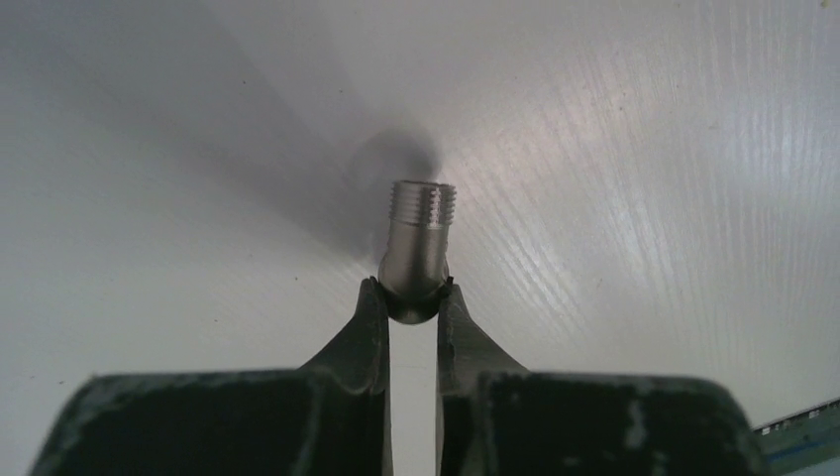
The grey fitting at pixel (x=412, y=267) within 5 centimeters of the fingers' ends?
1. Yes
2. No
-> 1
